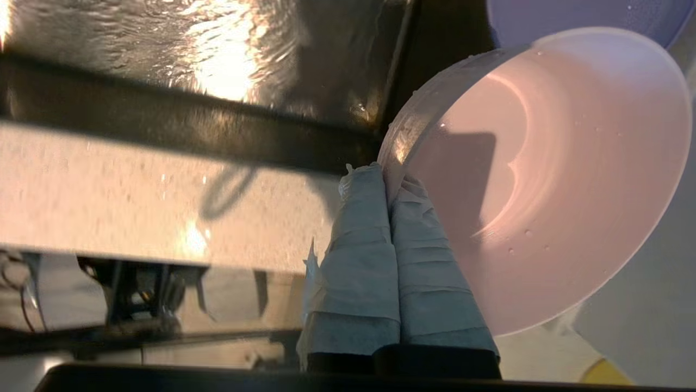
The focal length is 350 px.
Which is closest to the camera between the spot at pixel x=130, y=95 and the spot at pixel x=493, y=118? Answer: spot at pixel x=493, y=118
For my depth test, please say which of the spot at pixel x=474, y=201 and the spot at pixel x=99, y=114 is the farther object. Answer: spot at pixel x=99, y=114
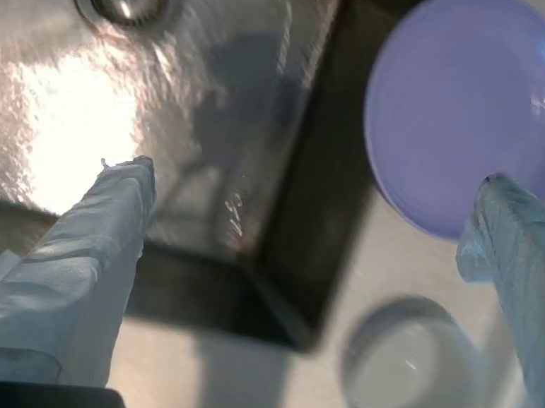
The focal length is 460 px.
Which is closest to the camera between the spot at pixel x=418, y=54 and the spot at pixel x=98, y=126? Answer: spot at pixel x=418, y=54
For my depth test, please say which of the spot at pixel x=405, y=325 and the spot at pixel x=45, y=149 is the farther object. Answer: spot at pixel x=45, y=149
